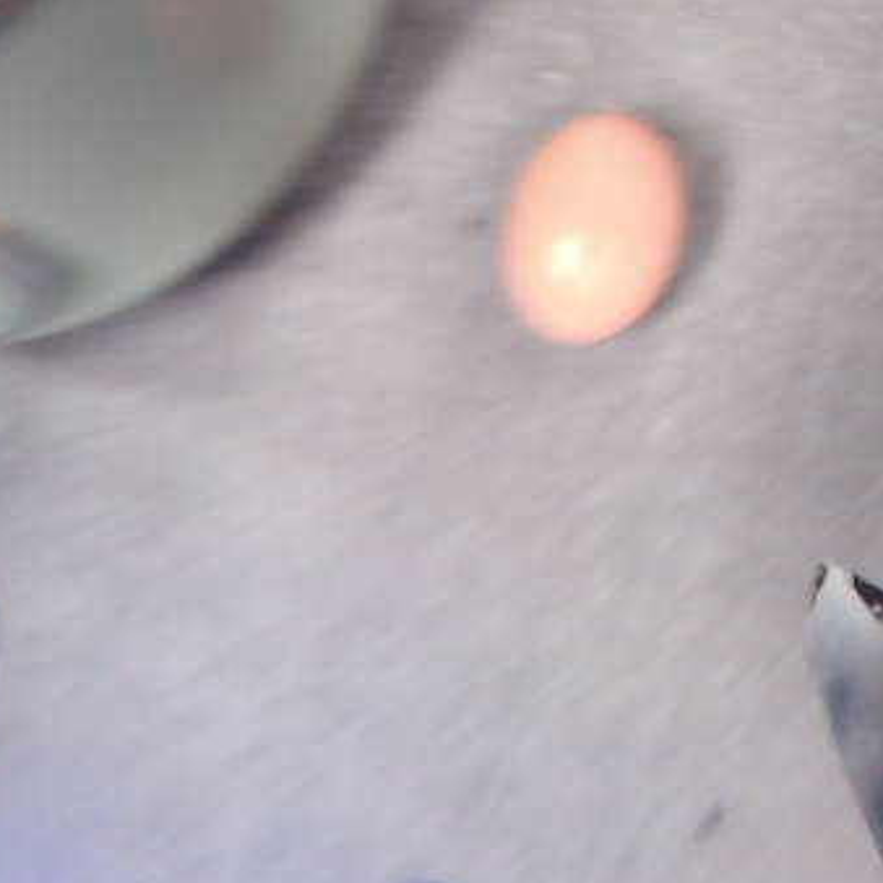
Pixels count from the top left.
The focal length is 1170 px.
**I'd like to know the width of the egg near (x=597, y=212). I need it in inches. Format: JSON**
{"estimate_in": 1.8}

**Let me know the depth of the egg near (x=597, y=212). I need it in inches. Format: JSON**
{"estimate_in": 11.4}

